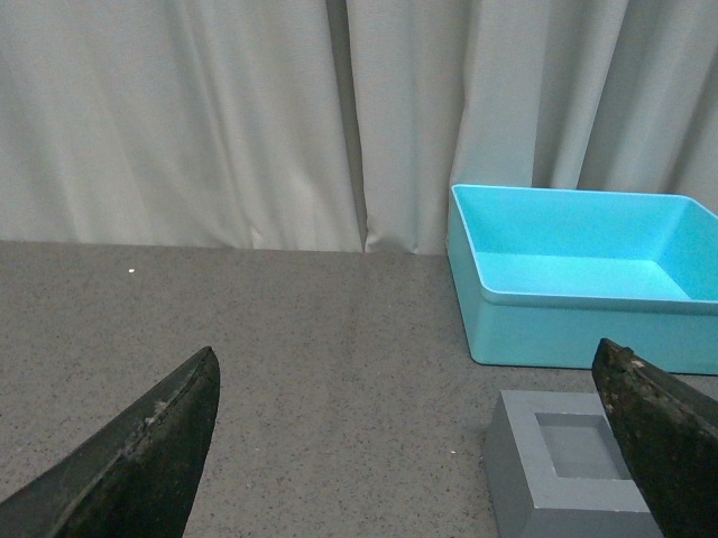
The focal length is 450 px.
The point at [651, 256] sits 25.1 inches from the camera.
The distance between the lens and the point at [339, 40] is 20.5 inches.
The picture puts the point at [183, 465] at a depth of 3.2 inches.
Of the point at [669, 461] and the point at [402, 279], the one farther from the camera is the point at [402, 279].
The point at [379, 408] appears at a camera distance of 16.4 inches.
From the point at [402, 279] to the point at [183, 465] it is 20.6 inches.
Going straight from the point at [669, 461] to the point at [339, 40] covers 21.4 inches.
